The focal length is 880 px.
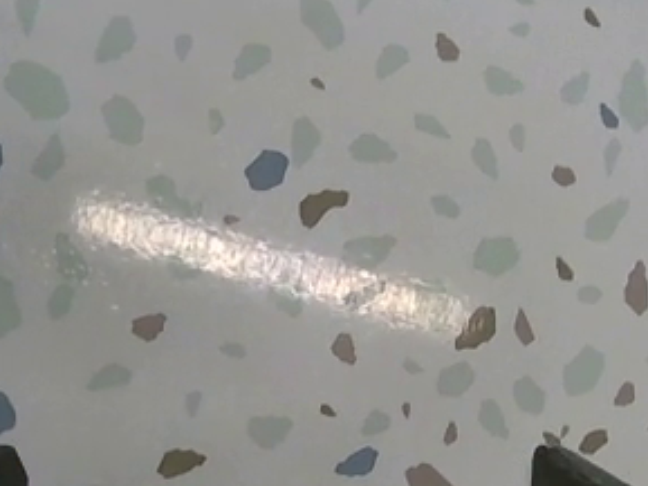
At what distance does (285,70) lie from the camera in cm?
29.6

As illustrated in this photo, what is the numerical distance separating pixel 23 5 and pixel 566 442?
0.791ft

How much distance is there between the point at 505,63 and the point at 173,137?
5.01 inches

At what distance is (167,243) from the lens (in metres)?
0.28

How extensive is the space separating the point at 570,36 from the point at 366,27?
0.09 meters

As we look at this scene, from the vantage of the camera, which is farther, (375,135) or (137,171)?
(375,135)

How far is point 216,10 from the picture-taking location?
0.949 ft

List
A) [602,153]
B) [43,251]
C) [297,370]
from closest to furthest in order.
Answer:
[43,251]
[297,370]
[602,153]

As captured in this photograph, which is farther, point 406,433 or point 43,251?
point 406,433

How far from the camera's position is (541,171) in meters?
0.33

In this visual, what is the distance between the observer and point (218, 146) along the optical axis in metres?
0.29

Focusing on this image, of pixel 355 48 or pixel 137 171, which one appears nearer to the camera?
pixel 137 171

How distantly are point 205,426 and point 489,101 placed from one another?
0.15 m

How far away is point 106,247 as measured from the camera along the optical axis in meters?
0.27

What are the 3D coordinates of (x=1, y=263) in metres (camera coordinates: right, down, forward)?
(-0.096, 0.006, 0.259)

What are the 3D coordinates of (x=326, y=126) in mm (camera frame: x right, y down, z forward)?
(1, -39, 300)

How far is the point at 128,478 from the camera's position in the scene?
268 mm

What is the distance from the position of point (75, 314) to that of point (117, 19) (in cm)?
9.3

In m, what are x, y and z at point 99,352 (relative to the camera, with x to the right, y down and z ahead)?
(-0.069, 0.034, 0.268)

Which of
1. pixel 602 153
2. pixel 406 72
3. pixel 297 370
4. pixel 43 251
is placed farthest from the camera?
pixel 602 153

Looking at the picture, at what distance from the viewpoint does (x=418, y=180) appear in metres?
0.31

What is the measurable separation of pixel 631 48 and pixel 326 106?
0.13 m

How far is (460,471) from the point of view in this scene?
0.31 m
